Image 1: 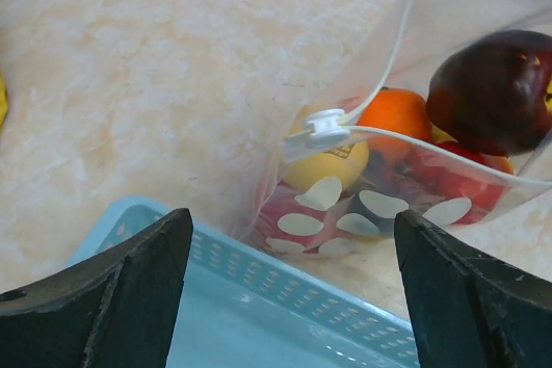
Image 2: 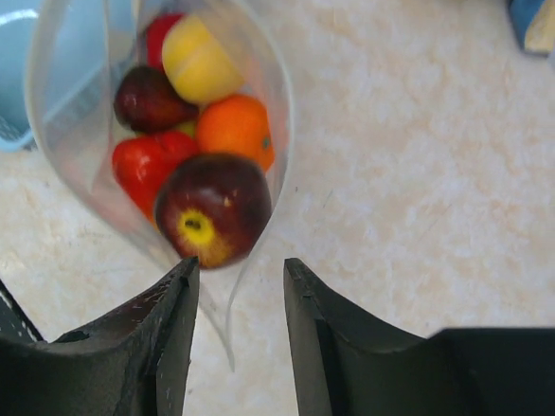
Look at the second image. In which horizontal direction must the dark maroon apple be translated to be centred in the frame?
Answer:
Right
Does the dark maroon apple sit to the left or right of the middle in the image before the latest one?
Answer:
Right
